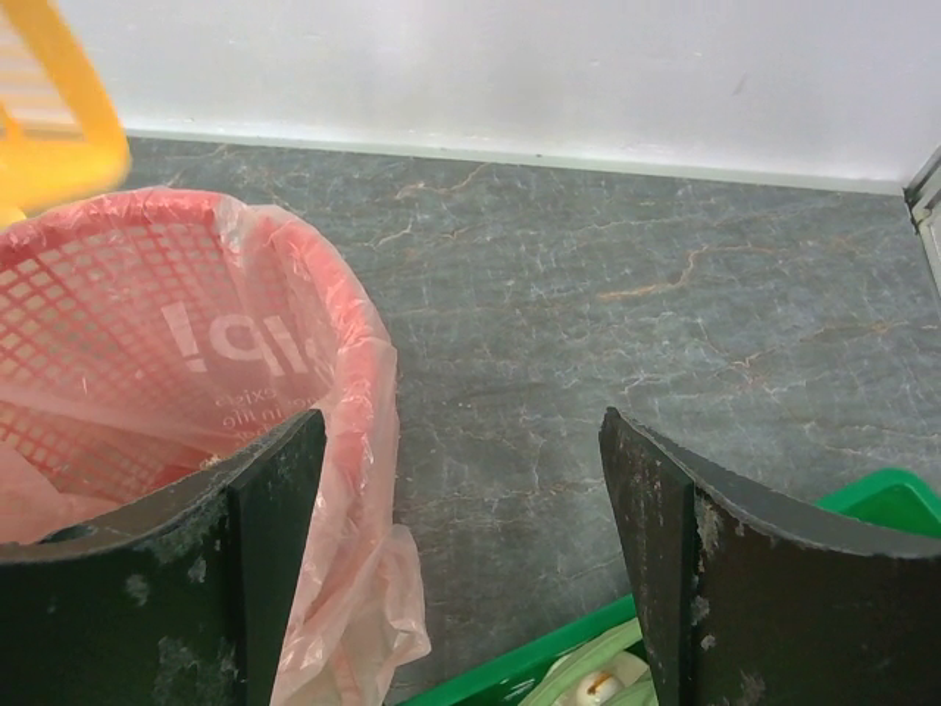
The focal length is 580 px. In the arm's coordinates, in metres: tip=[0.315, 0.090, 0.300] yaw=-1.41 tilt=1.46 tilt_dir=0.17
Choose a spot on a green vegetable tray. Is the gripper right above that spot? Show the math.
Green vegetable tray: pixel (875, 500)
Where the gripper would land: (489, 612)
Gap right in the picture ≈ 0.253 m
Gap up in the picture ≈ 0.052 m
Picture right, in the arm's axes = (cos(yaw), sin(yaw)) = (cos(-1.41), sin(-1.41)) = (0.160, -0.987)
Picture up, in the arm's axes = (-sin(yaw), cos(yaw)) = (0.987, 0.160)
Move = gap right * picture right + gap up * picture up = 0.253 * (0.160, -0.987) + 0.052 * (0.987, 0.160) = (0.092, -0.241) m
New position = tip + move = (0.315, 0.090) + (0.092, -0.241) = (0.407, -0.151) m
Distance to move = sqrt(0.092^2 + (-0.241)^2) = 0.258 m
Lined up (within 0.02 m)? 0.258 >= 0.02, so no
